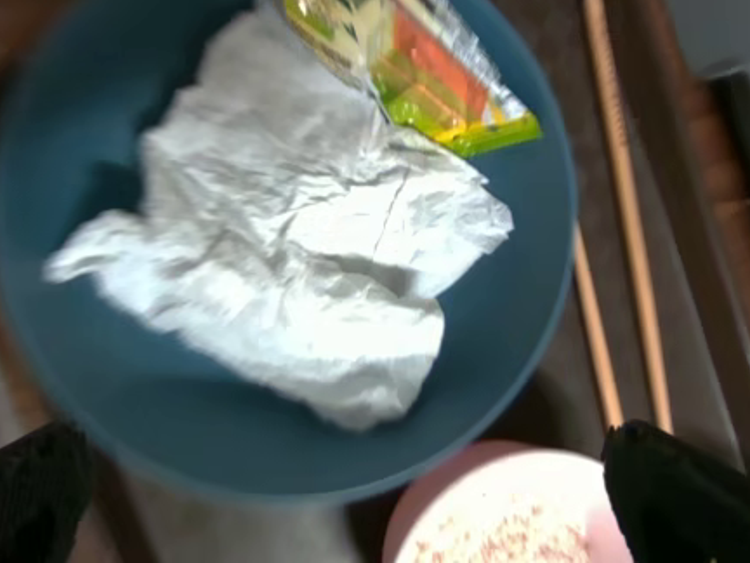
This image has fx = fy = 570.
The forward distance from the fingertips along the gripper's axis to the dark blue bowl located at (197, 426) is 8.6 cm.
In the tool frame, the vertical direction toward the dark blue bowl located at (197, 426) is down.
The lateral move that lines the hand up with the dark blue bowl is 5.4 cm left.
